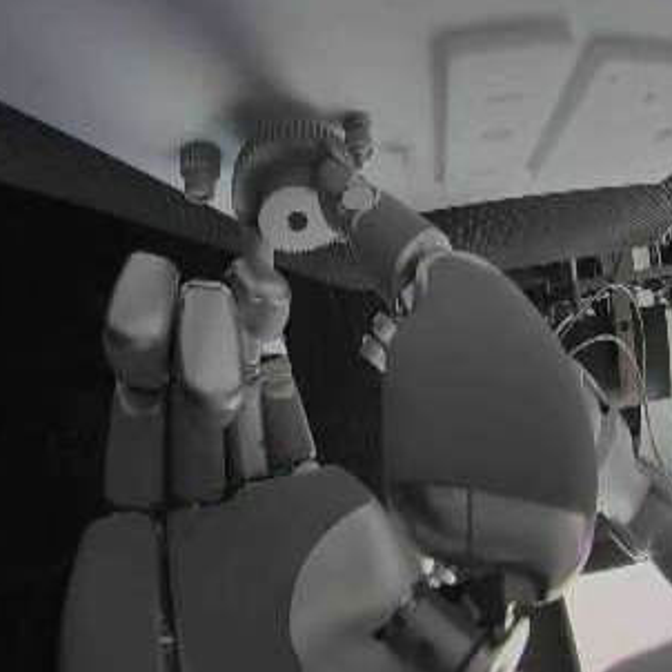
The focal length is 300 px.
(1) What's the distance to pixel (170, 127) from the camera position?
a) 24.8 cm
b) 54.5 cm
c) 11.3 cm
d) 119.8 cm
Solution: c
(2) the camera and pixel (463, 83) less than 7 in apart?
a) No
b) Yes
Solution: b
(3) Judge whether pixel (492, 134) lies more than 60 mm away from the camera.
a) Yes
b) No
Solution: a
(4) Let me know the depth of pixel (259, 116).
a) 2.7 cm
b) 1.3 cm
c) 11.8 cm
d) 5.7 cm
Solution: c
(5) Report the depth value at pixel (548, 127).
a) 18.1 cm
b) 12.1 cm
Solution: b
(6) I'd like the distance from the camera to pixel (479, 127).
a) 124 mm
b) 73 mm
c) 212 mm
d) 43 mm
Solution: a
